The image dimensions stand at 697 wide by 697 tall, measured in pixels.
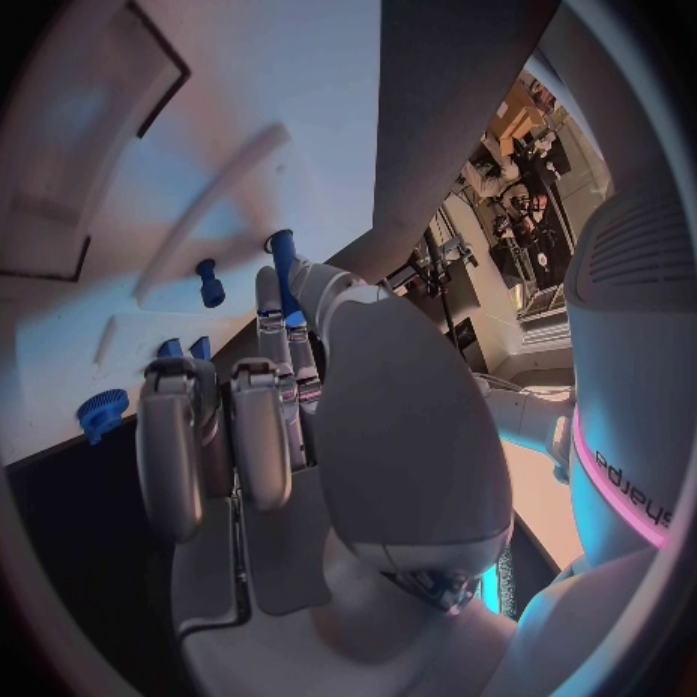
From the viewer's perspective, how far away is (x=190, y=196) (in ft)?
0.191

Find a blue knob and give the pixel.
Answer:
[101, 413]

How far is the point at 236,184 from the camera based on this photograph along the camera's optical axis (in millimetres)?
67

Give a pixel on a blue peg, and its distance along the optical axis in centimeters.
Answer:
(281, 259), 12.5 centimeters

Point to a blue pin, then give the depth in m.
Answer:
(211,280), 0.091 m

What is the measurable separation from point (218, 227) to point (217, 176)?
0.91 inches

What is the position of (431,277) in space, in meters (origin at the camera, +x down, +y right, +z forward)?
(-0.226, 0.331, 0.747)

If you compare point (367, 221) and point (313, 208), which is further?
point (367, 221)

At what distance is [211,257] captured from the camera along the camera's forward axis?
0.301 feet

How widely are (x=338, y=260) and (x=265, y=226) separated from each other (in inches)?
6.16

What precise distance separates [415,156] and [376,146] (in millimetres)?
63

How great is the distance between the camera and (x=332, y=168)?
10.3 cm

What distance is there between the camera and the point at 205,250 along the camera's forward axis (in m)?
0.084

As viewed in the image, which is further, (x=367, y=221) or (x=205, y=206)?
(x=367, y=221)

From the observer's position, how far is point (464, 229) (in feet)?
8.791

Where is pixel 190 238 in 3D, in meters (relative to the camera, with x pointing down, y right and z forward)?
(-0.041, -0.073, 0.071)

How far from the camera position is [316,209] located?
12.6 cm

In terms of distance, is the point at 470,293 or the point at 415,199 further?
the point at 470,293

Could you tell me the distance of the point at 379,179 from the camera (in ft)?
0.479

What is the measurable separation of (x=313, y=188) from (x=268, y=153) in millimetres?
42
